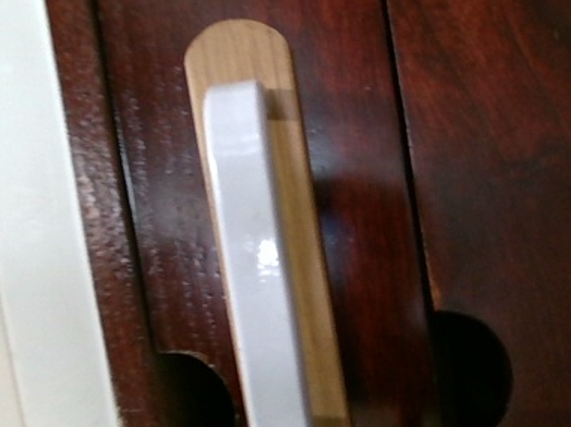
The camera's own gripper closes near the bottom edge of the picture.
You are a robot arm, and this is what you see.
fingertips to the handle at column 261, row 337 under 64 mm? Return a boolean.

true

